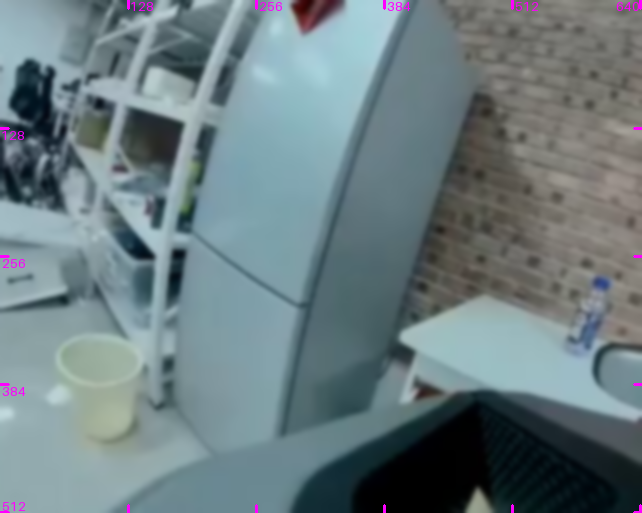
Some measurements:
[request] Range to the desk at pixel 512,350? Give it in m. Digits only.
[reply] 0.610
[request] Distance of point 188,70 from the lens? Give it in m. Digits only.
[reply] 2.277
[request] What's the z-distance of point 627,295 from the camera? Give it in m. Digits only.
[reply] 0.703
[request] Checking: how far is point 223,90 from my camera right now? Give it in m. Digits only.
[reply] 1.696
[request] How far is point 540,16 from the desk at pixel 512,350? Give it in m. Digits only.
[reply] 1.205
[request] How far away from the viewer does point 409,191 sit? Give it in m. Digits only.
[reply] 0.935
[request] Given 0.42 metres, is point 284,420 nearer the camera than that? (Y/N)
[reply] N
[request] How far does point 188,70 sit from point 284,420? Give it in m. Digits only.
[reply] 2.360
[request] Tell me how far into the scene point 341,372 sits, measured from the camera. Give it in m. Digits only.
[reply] 1.021
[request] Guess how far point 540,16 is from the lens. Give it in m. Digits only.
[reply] 0.854
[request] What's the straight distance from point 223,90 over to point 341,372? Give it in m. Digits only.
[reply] 1.483
